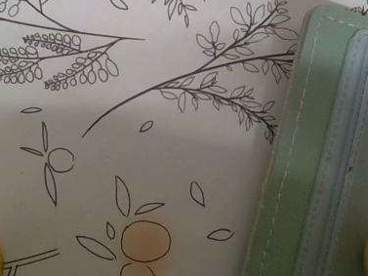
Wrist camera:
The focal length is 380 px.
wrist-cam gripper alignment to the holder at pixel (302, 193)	Right 2.9cm; up 1.3cm
